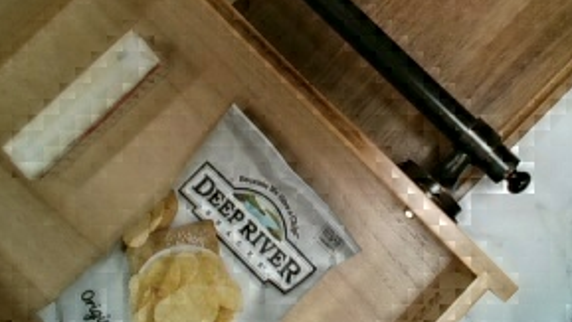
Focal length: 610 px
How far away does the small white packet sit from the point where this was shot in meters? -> 0.401
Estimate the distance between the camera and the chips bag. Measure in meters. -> 0.388
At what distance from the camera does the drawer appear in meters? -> 0.433
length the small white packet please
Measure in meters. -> 0.114
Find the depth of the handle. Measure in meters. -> 0.383
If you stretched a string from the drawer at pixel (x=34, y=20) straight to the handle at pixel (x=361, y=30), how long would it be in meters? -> 0.235
